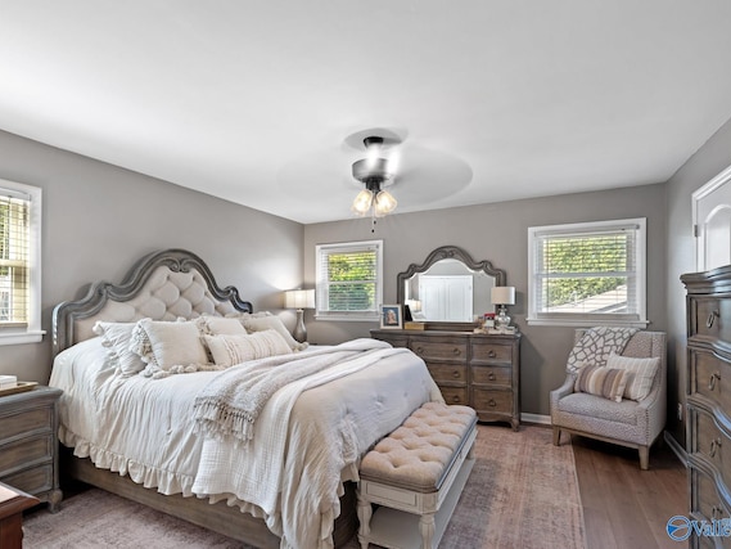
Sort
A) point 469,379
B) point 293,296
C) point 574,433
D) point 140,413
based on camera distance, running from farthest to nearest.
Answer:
1. point 293,296
2. point 469,379
3. point 574,433
4. point 140,413

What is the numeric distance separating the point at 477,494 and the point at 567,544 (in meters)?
0.65

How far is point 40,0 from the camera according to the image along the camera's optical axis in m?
1.53

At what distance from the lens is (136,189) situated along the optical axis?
3.63 metres

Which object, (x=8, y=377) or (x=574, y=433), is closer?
(x=8, y=377)

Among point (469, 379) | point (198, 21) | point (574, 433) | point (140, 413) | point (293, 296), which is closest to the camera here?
point (198, 21)

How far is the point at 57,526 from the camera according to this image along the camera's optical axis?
236cm

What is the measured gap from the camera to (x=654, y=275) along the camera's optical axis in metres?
4.19

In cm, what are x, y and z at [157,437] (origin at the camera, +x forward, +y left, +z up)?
(234, 120, -94)

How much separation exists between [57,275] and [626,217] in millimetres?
5102

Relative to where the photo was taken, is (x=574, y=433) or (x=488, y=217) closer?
(x=574, y=433)

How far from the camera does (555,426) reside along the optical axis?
12.5 feet

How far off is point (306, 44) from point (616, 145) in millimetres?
2461

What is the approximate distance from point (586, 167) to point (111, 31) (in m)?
3.54

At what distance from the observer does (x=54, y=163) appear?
3.01 m

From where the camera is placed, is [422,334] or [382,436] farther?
[422,334]

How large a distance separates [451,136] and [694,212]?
6.66 ft

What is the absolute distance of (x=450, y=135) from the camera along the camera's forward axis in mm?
2887

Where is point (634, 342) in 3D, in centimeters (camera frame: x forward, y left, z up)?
(395, -247, -63)

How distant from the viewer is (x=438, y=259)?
5.10 meters

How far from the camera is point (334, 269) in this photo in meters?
5.80

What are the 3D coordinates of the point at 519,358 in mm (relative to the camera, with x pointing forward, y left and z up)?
(4630, -1679, -913)

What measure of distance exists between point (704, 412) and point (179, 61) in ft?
8.79
